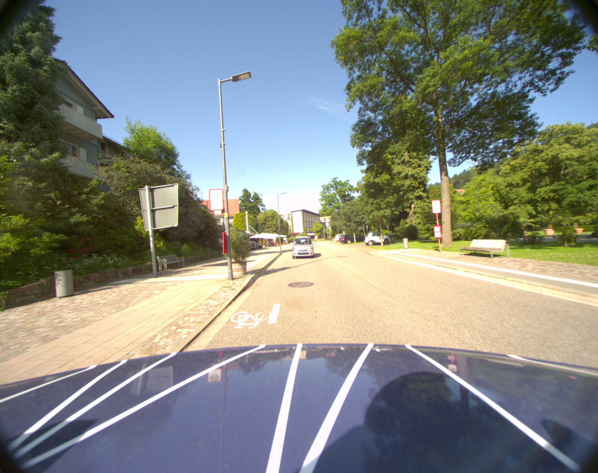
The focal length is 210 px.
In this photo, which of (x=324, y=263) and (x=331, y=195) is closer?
(x=324, y=263)

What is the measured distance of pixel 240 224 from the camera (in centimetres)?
5876

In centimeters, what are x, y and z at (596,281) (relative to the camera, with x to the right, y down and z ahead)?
(754, 109, 534)

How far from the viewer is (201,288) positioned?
7.14 metres

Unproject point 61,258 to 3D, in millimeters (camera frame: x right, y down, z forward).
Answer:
(-9323, 779, 8212)

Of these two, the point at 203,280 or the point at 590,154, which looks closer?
the point at 203,280

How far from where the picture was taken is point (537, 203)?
49456 millimetres

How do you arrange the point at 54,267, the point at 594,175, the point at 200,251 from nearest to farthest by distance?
the point at 54,267
the point at 200,251
the point at 594,175

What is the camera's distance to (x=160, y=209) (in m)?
9.70

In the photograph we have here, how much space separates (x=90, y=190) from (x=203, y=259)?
7758 mm

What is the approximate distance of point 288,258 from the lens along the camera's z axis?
17267mm

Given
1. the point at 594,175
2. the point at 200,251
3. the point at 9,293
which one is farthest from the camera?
the point at 594,175

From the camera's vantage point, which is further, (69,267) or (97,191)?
(97,191)

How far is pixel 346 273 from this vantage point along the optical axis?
9424 millimetres

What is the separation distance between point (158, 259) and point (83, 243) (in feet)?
10.0

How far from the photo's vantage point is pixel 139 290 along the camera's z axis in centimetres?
734

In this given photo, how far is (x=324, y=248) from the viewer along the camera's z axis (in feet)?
88.4

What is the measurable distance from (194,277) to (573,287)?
1215 centimetres

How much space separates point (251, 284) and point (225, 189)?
3.51 m

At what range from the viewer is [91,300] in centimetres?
648

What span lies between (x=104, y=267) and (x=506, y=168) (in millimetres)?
81657

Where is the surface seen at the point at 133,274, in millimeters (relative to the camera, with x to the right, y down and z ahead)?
(-7630, 1648, 9591)

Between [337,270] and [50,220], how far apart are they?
12580mm
